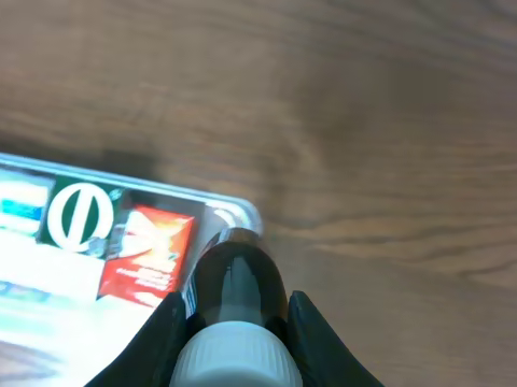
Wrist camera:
Which side edge of the image is the red box at x=141, y=272 close to, right or left?
=> left
If I flick the red box at x=141, y=272 sideways toward whichever left-or-right border of the image is farthest, does it go right or left?
=> right
